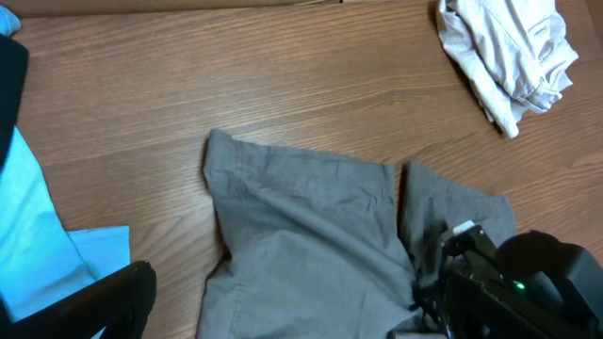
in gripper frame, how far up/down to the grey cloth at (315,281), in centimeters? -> Down by 23.8 centimeters.
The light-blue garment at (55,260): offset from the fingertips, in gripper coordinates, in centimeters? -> Left by 24.9 centimeters, down by 14.4 centimeters and forward by 16.2 centimeters.
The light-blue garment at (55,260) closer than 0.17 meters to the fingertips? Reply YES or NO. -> NO.
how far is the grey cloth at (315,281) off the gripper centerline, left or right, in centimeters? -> Right by 1.7 centimeters.
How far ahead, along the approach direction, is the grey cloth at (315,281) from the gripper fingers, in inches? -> 9.0 inches.
